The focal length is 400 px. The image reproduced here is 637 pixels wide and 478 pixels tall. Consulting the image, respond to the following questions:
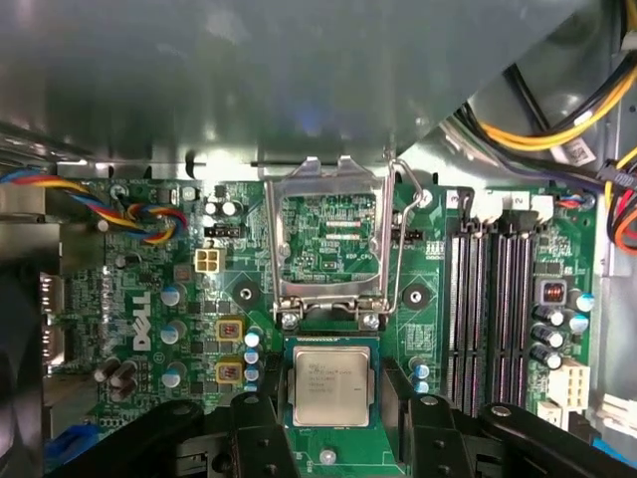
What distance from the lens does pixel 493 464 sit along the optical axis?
0.326 ft

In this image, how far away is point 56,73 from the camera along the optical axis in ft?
0.245

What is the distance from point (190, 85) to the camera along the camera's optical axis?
0.262 ft

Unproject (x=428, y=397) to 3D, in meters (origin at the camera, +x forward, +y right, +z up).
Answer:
(0.116, 0.033, -0.045)

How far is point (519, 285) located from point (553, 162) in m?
0.055

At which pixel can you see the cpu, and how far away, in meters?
(330, 382), 0.156 meters

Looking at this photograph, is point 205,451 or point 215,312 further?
point 215,312

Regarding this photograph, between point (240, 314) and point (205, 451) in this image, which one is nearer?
point (205, 451)

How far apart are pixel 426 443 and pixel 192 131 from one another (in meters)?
0.106

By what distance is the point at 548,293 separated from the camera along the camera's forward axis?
0.558 ft

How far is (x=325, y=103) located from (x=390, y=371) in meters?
0.099

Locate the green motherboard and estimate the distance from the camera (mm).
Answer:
(433, 250), 175 mm

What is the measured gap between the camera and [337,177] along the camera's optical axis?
0.475 feet

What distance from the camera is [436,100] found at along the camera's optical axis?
0.087 metres

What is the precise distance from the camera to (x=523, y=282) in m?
0.170

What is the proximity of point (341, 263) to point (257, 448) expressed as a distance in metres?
0.101

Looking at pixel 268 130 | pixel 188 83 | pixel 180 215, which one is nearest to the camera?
pixel 188 83

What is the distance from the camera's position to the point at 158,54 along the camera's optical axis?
65mm

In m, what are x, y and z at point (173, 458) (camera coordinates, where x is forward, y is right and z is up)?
(0.095, -0.035, -0.051)
